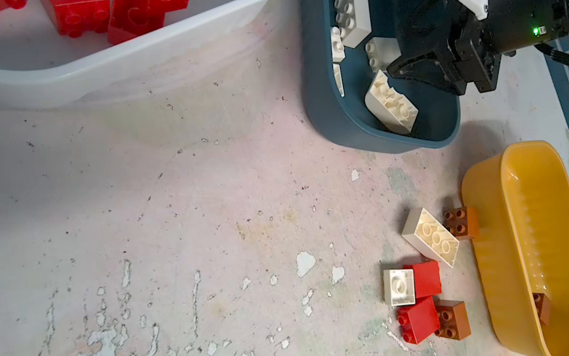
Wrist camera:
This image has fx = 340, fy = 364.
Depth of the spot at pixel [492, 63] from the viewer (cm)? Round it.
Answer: 27 centimeters.
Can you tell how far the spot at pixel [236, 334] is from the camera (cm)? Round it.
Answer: 26 centimeters.
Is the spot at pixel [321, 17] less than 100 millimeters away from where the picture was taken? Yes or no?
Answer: No.
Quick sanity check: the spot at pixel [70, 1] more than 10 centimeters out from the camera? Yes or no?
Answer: Yes.
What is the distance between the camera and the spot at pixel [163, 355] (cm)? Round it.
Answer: 24 centimeters.
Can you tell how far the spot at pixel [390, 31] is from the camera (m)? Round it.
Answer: 0.40 meters.
